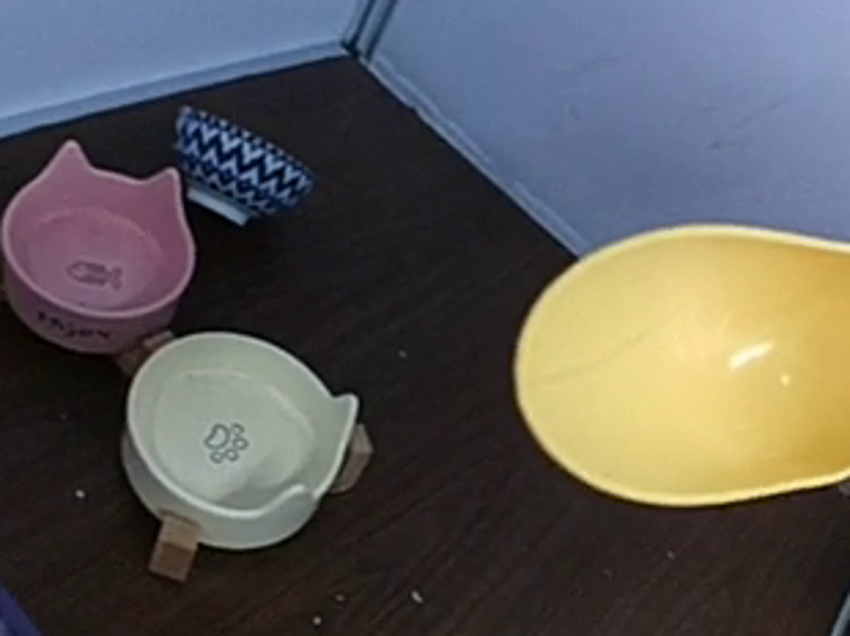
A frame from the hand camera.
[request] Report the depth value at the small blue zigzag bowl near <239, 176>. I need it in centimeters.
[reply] 61.6 centimeters
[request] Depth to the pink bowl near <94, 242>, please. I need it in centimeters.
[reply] 56.6 centimeters
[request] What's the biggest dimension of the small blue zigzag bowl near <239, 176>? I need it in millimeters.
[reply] 99 millimeters
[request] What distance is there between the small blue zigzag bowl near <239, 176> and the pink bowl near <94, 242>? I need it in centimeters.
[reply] 11.1 centimeters
